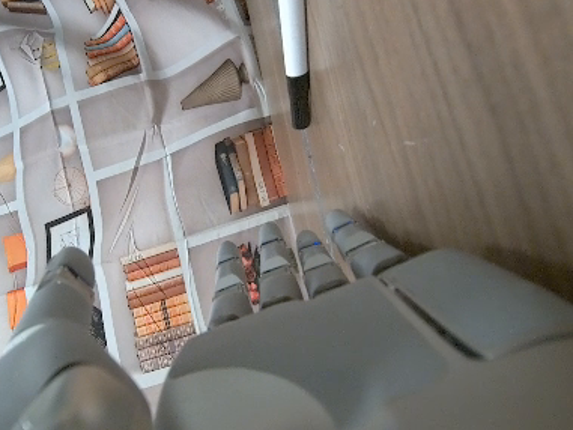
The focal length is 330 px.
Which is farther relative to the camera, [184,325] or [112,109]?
[112,109]

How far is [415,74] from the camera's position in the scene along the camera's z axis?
0.379 feet

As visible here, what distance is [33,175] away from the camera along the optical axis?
562mm

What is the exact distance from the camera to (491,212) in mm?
95

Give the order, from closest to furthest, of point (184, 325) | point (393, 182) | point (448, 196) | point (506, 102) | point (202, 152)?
point (506, 102), point (448, 196), point (393, 182), point (184, 325), point (202, 152)

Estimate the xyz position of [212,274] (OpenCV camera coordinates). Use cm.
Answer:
(-12.8, 9.3, 55.2)

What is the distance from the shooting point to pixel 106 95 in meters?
0.590

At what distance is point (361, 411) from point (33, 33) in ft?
2.800

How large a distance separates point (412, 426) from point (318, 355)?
1.8 cm

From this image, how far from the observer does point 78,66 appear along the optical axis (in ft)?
1.951

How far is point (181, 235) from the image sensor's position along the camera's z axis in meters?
0.557

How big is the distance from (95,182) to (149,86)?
7.87 inches

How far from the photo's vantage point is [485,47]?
0.086 metres

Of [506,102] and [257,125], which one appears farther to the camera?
[257,125]

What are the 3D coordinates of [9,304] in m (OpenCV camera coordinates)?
(-0.503, 0.151, 0.525)

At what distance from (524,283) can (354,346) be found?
34 mm

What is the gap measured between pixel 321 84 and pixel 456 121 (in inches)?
5.50

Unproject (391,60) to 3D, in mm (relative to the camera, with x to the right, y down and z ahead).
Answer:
(36, -50, 129)

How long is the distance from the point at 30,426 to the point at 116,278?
0.563m

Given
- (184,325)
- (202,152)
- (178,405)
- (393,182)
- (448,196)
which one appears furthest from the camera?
(202,152)

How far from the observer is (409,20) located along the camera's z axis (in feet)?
0.369

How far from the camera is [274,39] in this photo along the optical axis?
0.377 m
